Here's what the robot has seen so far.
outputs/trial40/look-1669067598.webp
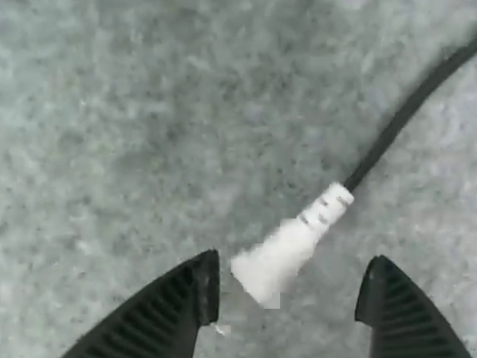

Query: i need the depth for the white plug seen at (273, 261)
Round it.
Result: Maybe 14 cm.
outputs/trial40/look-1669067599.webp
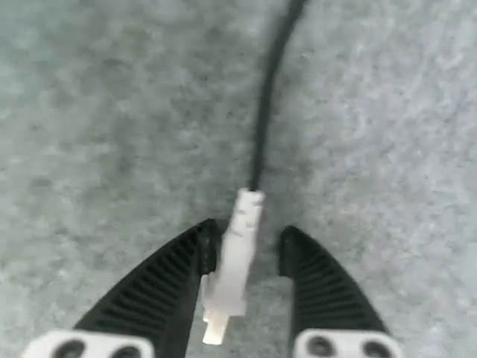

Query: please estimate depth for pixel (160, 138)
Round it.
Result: About 11 cm from the camera.
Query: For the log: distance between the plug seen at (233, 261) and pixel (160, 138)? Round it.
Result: About 5 cm, straight-line.
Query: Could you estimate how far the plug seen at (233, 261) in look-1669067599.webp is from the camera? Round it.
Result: I'd say 11 cm.
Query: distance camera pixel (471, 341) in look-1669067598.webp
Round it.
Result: About 14 cm from the camera.
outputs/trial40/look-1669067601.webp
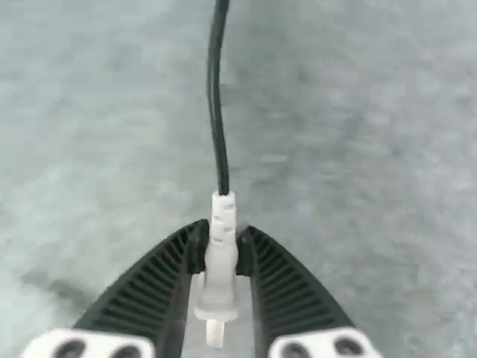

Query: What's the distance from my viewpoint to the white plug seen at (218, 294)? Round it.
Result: I'd estimate 12 cm.
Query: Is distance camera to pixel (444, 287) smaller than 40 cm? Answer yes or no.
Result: Yes
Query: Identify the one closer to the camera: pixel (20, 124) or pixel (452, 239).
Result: Pixel (452, 239) sits closer.
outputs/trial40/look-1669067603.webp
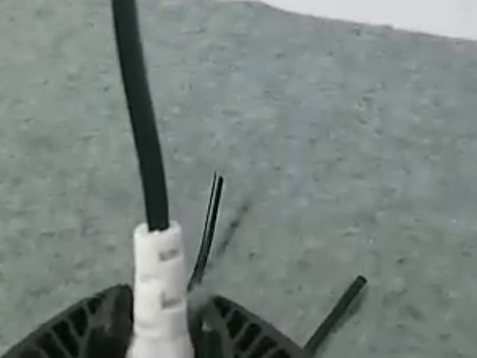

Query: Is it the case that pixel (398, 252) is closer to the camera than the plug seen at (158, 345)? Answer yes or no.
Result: No
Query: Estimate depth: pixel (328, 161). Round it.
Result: Maybe 44 cm.
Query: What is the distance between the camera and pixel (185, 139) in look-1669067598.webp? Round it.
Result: It's 14 cm away.
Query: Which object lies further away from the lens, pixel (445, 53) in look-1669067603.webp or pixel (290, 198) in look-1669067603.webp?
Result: pixel (445, 53) in look-1669067603.webp
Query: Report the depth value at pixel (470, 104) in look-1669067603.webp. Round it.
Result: Maybe 45 cm.
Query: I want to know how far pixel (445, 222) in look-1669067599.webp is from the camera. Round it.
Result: Depth: 12 cm.
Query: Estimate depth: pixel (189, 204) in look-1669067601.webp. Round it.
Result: Roughly 20 cm.
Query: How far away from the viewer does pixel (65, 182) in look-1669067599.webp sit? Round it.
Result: 12 cm or so.
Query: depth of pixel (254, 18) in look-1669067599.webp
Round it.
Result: About 10 cm.
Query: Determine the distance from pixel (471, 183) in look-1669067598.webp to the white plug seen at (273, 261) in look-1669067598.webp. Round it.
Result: 6 cm
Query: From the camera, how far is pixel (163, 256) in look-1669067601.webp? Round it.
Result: 11 cm.
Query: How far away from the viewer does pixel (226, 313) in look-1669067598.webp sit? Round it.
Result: 15 cm or so.
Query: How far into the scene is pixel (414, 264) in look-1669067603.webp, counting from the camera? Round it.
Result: The depth is 38 cm.
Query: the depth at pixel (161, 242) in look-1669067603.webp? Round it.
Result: I'd estimate 12 cm.
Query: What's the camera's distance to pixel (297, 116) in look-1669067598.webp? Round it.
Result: 13 cm from the camera.
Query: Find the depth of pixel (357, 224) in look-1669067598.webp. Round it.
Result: The depth is 14 cm.
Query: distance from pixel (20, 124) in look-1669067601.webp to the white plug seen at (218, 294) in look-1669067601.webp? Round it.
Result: Just about 19 cm.
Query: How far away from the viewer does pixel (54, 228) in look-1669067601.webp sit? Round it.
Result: Roughly 22 cm from the viewpoint.
